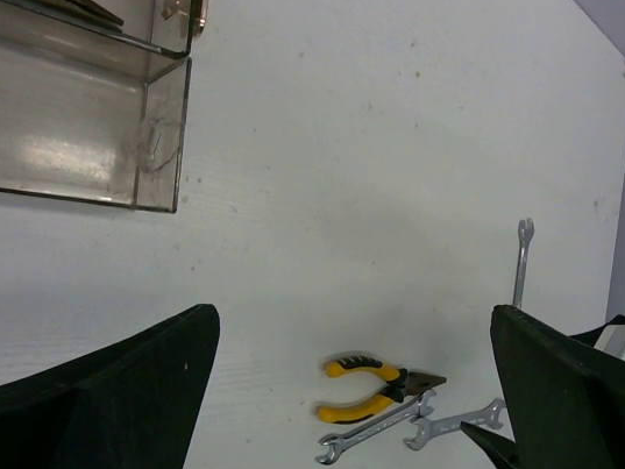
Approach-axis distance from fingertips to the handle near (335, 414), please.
Close to 6.3 cm.
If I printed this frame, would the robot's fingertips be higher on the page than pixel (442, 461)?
Yes.
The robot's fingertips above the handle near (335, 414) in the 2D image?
Yes.
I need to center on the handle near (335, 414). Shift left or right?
Left, as far as I can tell.
